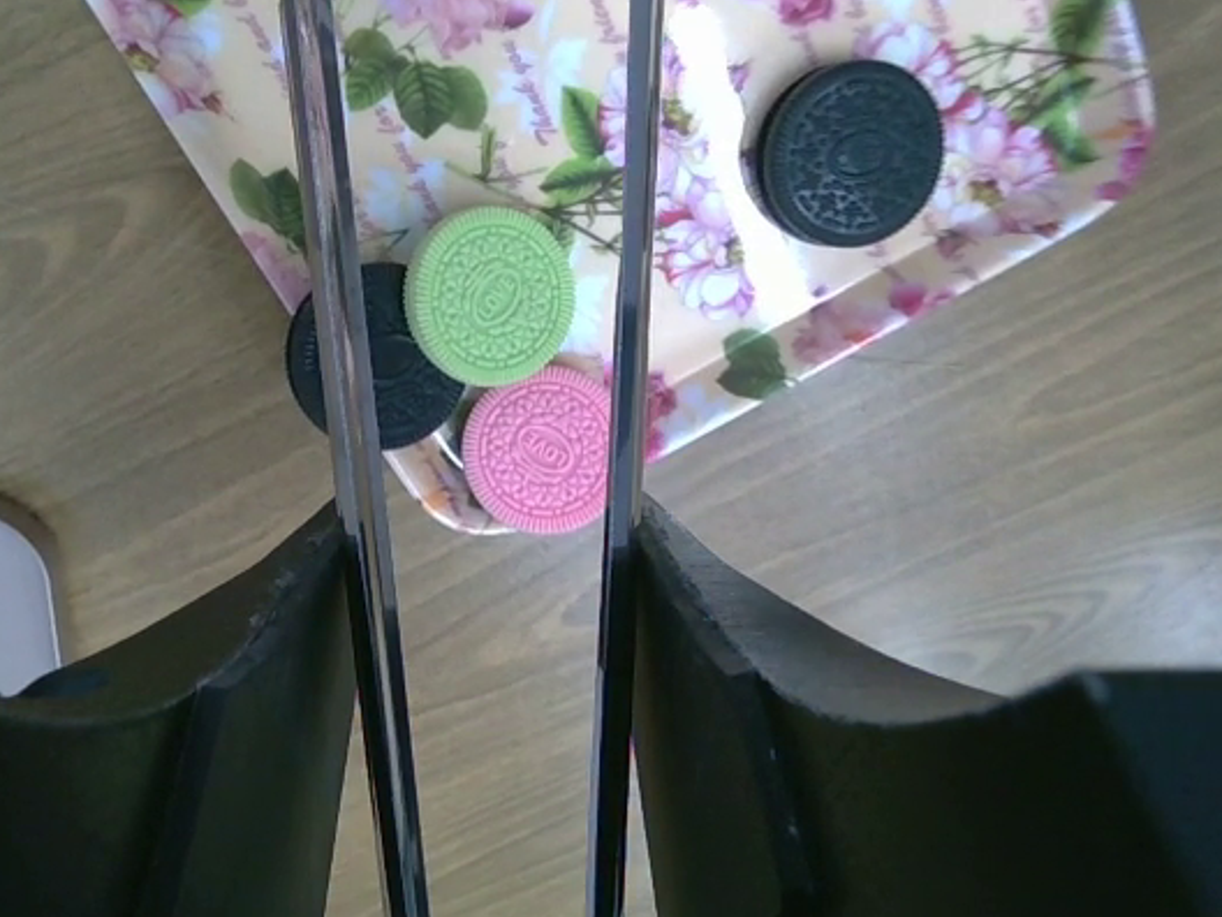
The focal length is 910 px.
With 12 o'clock as straight ahead, which is closer to the direction of the black cookie at (850, 144) for a viewer in front of the camera looking back at it: 9 o'clock or 3 o'clock?
A: 3 o'clock
B: 9 o'clock
B: 9 o'clock
From the camera's view, the space between the pink cookie at (535, 431) and the black cookie at (850, 144) lies on which side of the black cookie at (850, 144), left or right?
A: right
B: left
B: left
